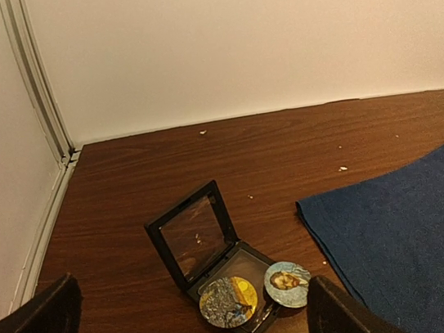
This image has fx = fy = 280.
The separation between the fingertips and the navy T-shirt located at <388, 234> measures 228 mm.
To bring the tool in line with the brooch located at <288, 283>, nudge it right.
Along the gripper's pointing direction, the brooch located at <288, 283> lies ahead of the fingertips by 66 mm.
